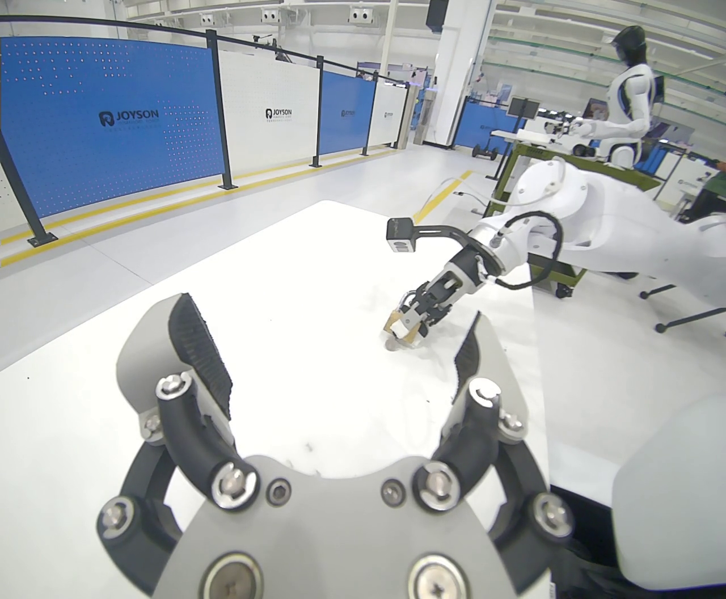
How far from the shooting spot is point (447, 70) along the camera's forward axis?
14.398 feet

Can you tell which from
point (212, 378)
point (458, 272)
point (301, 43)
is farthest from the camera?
point (301, 43)

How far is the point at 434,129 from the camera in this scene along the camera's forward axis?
16.121ft

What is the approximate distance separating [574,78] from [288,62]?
15.450ft

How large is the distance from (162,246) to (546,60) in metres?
6.250

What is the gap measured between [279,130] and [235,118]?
574 mm

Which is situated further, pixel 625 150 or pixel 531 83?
pixel 531 83

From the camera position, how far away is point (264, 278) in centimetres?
48.3

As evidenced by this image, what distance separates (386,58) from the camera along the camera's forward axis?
4.704 m

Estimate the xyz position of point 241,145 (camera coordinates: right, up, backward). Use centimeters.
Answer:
(-94.9, 145.3, -246.0)

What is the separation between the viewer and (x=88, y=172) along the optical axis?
5.137 ft

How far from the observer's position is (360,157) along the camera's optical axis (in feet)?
13.577

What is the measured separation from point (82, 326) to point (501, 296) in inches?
27.02

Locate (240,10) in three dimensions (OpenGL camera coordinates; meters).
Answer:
(-1.742, 4.914, -4.167)

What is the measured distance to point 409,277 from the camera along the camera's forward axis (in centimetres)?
54.5

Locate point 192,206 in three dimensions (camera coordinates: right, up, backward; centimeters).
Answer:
(-118.9, 75.7, -209.5)

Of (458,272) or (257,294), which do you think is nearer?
(458,272)

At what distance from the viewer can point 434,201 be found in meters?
2.947

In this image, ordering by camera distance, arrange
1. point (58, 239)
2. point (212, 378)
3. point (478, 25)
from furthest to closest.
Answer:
point (478, 25)
point (58, 239)
point (212, 378)

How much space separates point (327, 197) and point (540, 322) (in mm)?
2083

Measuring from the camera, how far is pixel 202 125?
206.5cm

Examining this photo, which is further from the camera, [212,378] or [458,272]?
[458,272]

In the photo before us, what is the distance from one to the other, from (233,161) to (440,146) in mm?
4334
